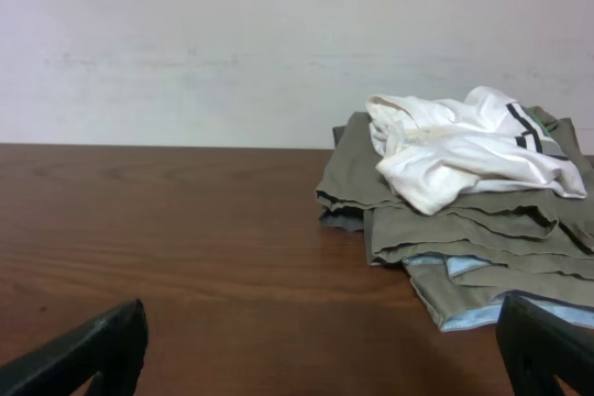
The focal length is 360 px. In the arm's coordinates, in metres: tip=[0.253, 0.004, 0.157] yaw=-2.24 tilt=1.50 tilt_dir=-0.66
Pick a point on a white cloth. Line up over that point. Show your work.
White cloth: at (446, 141)
Spot straight below the gripper: below the image
Offset right in the image ≈ 0.128 m
Offset up in the image ≈ 0.288 m
Image right, in the arm's axes = (cos(yaw), sin(yaw)) = (cos(-2.24), sin(-2.24)) = (-0.620, -0.784)
Image up, in the arm's axes = (-sin(yaw), cos(yaw)) = (0.784, -0.620)
Move = offset right * image right + offset up * image up = 0.128 * (-0.620, -0.784) + 0.288 * (0.784, -0.620) = (0.146, -0.279) m
Target = tip + move = (0.253, 0.004) + (0.146, -0.279) = (0.399, -0.275) m
Distance to move = sqrt(0.146^2 + (-0.279)^2) = 0.315 m
Lined up before the move (within 0.02 m)? 0.315 >= 0.02, so no
